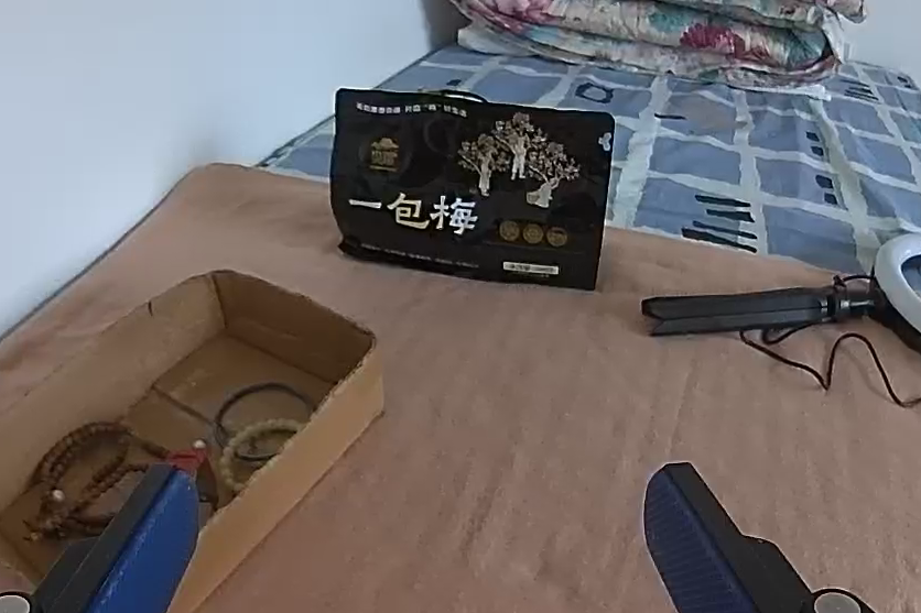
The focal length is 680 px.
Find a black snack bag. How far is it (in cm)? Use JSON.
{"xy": [444, 181], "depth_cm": 56.1}
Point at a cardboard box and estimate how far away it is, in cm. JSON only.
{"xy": [162, 370], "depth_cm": 48.4}
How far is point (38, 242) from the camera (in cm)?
57.6
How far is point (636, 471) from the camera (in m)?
0.40
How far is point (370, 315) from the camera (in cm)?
55.1
